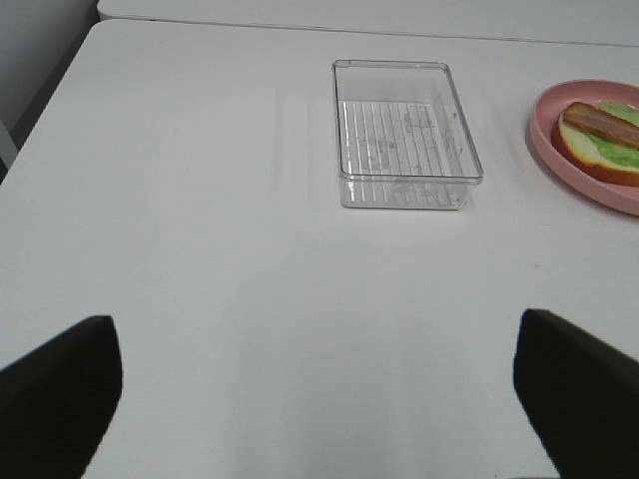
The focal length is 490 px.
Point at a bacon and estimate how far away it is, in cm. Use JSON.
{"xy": [584, 117], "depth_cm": 54.3}
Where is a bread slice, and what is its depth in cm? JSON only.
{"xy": [573, 144], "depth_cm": 52.5}
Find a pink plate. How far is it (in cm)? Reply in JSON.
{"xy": [620, 197], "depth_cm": 47.9}
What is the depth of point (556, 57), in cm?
68.5
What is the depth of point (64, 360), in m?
0.096
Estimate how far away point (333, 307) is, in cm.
40.8
